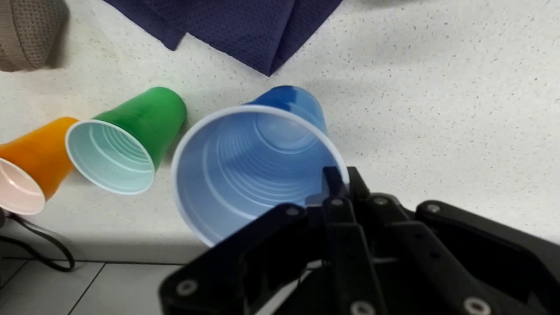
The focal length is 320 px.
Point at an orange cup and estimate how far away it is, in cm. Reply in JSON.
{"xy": [36, 164], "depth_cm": 35.3}
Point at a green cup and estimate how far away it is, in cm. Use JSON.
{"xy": [119, 141], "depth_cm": 35.4}
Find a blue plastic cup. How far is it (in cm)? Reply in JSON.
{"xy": [255, 151], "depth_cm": 25.0}
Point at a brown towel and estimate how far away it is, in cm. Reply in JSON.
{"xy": [32, 18], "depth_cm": 34.3}
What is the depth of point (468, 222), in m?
0.11
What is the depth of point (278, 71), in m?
0.37
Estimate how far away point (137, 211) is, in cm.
56.0
